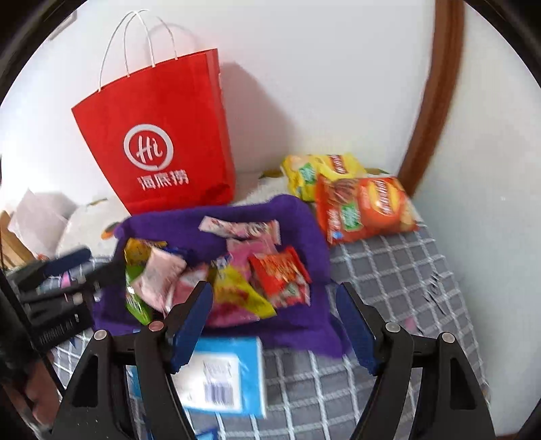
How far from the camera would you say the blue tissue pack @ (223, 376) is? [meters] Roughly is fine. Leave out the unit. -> 0.16
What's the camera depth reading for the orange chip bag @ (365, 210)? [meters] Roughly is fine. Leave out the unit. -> 0.31
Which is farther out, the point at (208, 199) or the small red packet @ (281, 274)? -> point at (208, 199)
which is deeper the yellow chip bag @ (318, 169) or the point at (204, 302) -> yellow chip bag @ (318, 169)
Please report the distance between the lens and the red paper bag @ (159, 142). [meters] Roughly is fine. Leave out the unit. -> 0.24
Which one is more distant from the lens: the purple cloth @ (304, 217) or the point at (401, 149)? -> point at (401, 149)
